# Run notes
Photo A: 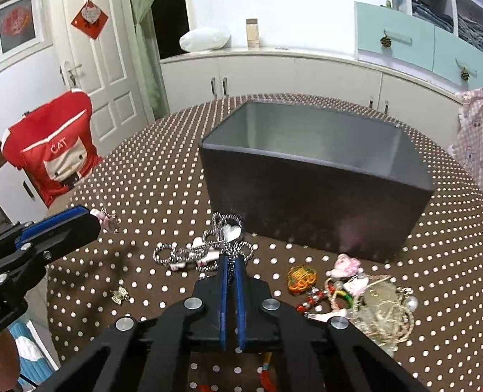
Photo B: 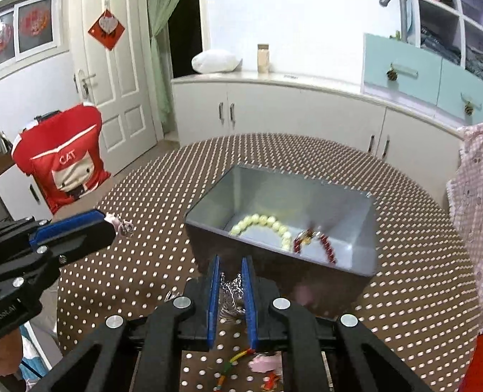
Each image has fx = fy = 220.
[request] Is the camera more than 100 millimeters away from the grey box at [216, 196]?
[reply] Yes.
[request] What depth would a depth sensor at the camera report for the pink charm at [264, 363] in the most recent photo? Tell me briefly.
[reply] Roughly 117 millimeters.
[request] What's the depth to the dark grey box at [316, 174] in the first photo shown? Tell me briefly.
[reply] I'd say 107 millimeters.
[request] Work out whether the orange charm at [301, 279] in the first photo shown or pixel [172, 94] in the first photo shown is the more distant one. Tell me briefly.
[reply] Pixel [172, 94] in the first photo shown is the more distant one.
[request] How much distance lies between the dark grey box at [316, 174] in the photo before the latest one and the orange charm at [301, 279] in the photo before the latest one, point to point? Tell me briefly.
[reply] Around 60 millimeters, point to point.
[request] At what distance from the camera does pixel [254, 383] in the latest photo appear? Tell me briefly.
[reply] Maybe 113 millimeters.
